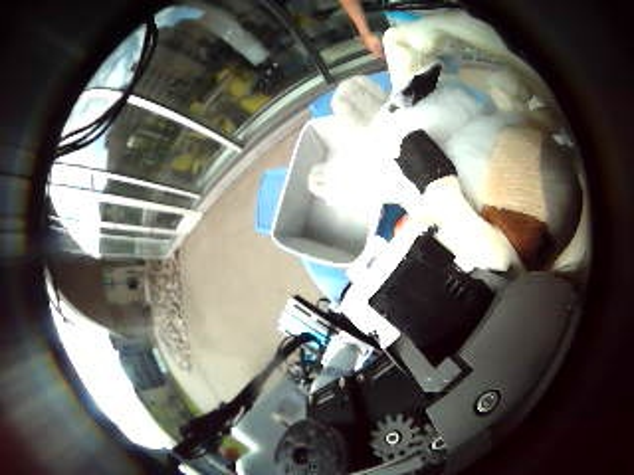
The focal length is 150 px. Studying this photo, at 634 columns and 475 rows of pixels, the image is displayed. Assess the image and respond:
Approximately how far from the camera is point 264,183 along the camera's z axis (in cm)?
106.2

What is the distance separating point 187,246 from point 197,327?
183.3 centimetres

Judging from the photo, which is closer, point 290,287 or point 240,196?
point 290,287

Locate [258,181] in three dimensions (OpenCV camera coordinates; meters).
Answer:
(-0.747, -0.693, 1.802)

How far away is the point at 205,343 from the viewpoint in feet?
7.28

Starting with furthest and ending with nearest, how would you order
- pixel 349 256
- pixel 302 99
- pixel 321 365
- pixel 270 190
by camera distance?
pixel 302 99 → pixel 270 190 → pixel 321 365 → pixel 349 256

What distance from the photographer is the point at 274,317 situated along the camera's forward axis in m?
1.51

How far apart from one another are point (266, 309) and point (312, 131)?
1754 mm

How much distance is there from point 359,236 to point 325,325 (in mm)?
356

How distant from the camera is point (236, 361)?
176.4 cm

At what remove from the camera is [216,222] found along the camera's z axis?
2.14 meters

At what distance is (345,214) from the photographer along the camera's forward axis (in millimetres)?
439

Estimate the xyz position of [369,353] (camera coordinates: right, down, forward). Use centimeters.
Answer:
(18.4, 41.2, 41.5)

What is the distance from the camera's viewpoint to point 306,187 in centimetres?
43.9

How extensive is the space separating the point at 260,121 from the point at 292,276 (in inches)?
71.97

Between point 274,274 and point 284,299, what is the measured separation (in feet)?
0.96

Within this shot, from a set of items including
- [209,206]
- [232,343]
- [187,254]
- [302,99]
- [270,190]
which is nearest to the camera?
[270,190]

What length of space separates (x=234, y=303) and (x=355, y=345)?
1.95m

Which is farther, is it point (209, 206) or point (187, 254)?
point (187, 254)

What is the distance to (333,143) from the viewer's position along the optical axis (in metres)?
0.43

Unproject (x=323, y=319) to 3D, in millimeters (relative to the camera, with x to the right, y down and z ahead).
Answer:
(28, 314, 507)

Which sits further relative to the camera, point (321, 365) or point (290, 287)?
point (290, 287)

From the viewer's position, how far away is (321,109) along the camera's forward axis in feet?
2.75
